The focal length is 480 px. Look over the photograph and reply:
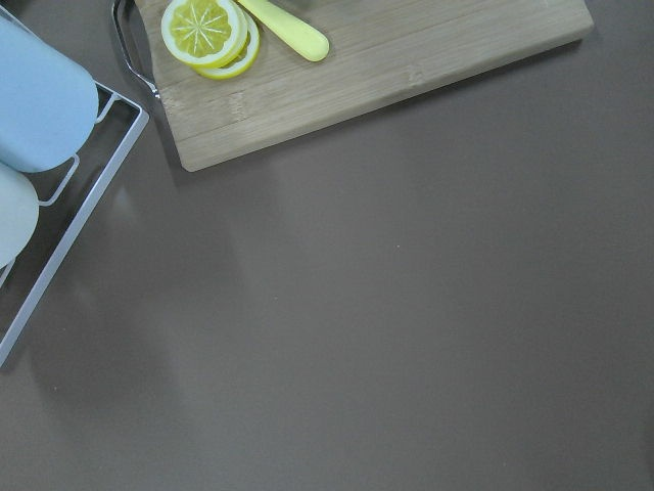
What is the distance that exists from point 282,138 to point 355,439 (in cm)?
23.0

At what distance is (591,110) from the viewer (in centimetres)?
36.9

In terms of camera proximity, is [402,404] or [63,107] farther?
[402,404]

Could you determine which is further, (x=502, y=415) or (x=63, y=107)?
(x=502, y=415)

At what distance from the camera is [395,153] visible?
36.9 centimetres

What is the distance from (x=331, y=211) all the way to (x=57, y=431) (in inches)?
10.34

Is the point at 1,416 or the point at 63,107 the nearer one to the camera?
the point at 63,107

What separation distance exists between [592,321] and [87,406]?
38.1cm

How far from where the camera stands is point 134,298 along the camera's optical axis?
1.188 ft

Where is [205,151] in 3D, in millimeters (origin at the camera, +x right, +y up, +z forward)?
(-91, 72, 356)

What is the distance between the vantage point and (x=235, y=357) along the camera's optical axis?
0.356 m

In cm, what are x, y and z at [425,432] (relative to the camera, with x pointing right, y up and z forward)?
(7.2, -13.4, 34.7)

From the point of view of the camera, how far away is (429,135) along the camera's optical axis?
370mm

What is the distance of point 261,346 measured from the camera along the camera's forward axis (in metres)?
0.356

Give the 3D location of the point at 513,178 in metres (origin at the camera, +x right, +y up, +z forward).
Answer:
(0.143, 0.054, 0.365)

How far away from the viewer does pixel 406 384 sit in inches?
13.82

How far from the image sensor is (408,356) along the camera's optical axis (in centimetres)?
35.3

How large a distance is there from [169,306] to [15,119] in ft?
0.535

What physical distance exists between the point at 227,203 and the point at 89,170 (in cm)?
11.1

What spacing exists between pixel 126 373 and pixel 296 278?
0.146 meters

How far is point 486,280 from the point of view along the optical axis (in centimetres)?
35.8
